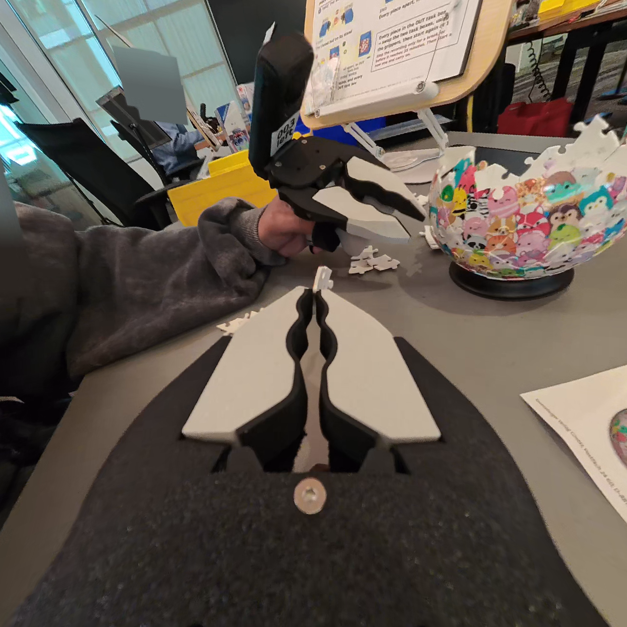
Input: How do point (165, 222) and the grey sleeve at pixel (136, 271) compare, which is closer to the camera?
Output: the grey sleeve at pixel (136, 271)
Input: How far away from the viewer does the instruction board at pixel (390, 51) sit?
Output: 38.0 cm
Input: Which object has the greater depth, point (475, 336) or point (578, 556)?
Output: point (475, 336)
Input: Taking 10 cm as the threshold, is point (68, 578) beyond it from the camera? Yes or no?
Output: no
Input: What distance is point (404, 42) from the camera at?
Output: 36.5 cm
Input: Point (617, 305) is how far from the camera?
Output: 18.7 cm
